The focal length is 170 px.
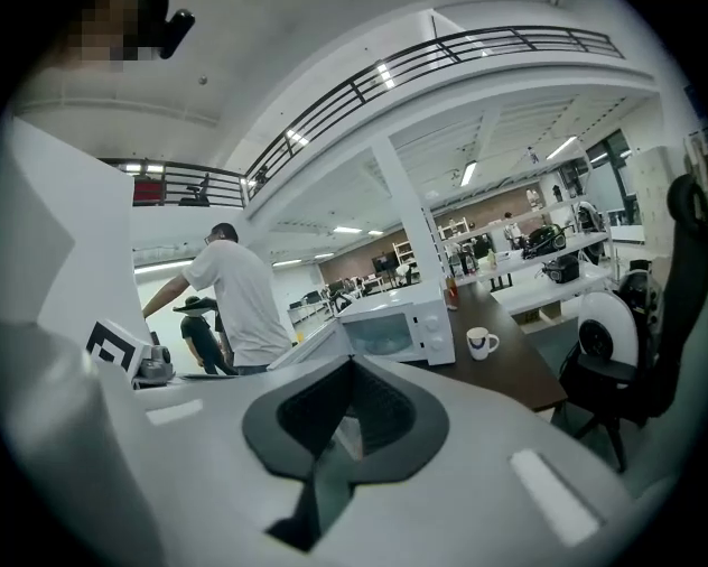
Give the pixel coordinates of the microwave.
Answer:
(399, 328)

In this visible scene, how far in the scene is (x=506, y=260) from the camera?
1.431 metres

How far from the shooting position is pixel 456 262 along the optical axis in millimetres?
1497

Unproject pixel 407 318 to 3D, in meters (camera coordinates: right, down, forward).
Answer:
(0.187, 0.125, 0.577)

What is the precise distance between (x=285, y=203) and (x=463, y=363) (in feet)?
8.236

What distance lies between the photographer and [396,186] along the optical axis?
4.759 feet

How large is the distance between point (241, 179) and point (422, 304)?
3.912 meters

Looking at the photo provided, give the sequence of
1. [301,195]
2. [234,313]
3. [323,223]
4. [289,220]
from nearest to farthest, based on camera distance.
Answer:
[234,313] < [301,195] < [289,220] < [323,223]

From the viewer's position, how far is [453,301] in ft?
3.379

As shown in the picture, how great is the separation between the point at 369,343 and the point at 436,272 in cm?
104.3

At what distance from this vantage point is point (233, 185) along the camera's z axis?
2.674 meters

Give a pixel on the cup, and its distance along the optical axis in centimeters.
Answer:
(482, 342), 44.9 centimeters

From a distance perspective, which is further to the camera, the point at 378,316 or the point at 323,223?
the point at 323,223

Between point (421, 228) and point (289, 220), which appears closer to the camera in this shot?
point (421, 228)

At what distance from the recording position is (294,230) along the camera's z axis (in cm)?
355.1

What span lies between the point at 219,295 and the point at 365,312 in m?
0.810

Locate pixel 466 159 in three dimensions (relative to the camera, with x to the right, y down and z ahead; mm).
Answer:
(2217, -2424, 2503)

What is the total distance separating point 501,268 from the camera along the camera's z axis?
1.306 metres

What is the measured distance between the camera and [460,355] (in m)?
0.531
